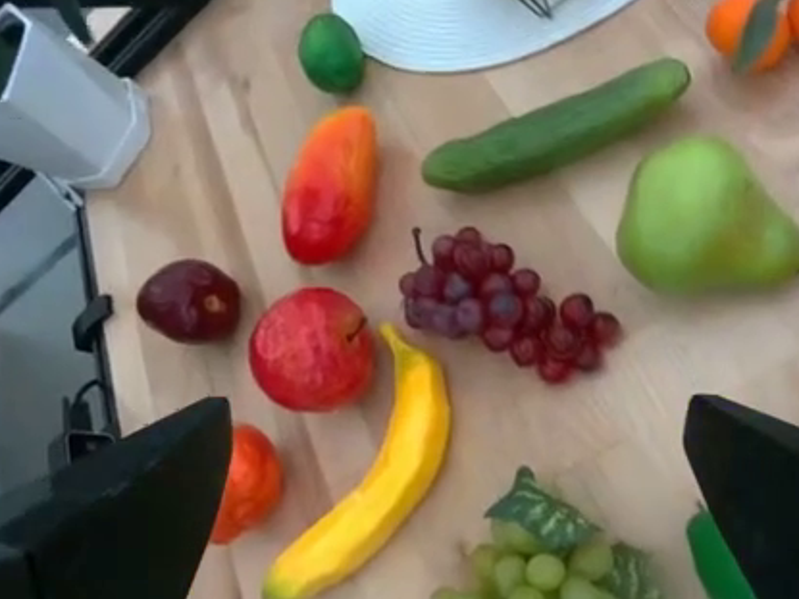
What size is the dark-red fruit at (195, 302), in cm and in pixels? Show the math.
Physical span ~ 7.7 cm
Opposite edges: (137, 302), (239, 302)
Span in the image = 239 - 137 = 102 px
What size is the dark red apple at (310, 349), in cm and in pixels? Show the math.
Physical span ~ 7.7 cm
Opposite edges: (249, 349), (374, 349)
Span in the image = 374 - 249 = 125 px
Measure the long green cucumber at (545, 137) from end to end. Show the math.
Physical span ~ 16.2 cm
Opposite edges: (428, 184), (689, 81)
Span in the image = sqrt((689 - 428)**2 + (184 - 81)**2) = 281 px
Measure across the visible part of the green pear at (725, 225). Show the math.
Physical span ~ 6.9 cm
Opposite edges: (724, 141), (727, 287)
Span in the image = sqrt((727 - 724)**2 + (287 - 141)**2) = 146 px
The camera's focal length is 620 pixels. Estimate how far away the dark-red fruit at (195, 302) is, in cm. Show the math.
Distance from the camera = focal length * physical span / span in the image = 620 * 7.7 / 102 = 46.8 cm
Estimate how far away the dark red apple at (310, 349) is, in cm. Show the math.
Distance from the camera = focal length * physical span / span in the image = 620 * 7.7 / 125 = 38.2 cm
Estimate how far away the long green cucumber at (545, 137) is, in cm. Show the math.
Distance from the camera = focal length * physical span / span in the image = 620 * 16.2 / 281 = 35.7 cm
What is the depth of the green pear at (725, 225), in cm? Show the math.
Distance from the camera = focal length * physical span / span in the image = 620 * 6.9 / 146 = 29.3 cm
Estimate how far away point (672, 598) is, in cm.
29.6
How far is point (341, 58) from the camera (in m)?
0.484
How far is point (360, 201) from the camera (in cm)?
43.5
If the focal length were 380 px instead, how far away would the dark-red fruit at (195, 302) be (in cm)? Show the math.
Distance from the camera = focal length * physical span / span in the image = 380 * 7.7 / 102 = 28.7 cm
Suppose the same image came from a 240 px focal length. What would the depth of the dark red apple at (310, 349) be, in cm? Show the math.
Distance from the camera = focal length * physical span / span in the image = 240 * 7.7 / 125 = 14.8 cm
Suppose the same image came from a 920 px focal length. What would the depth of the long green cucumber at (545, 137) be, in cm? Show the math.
Distance from the camera = focal length * physical span / span in the image = 920 * 16.2 / 281 = 53.0 cm
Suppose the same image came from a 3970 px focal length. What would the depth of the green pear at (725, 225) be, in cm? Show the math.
Distance from the camera = focal length * physical span / span in the image = 3970 * 6.9 / 146 = 187.6 cm
